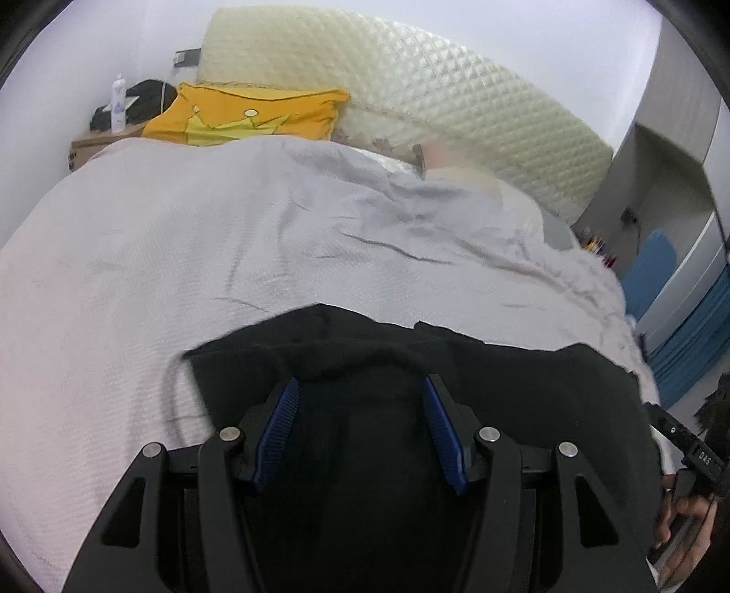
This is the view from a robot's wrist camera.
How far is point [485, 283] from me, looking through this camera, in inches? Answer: Close to 19.2 in.
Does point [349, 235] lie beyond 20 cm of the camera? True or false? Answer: True
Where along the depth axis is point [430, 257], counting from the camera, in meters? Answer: Looks like 0.483 m.
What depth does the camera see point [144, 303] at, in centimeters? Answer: Close to 26.0 cm.
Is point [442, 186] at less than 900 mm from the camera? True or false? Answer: True
